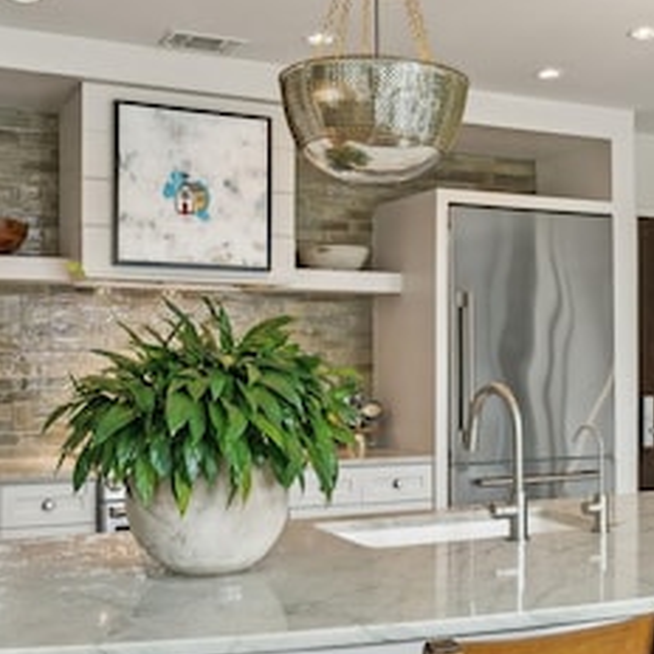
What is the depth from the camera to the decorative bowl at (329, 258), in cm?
481.2
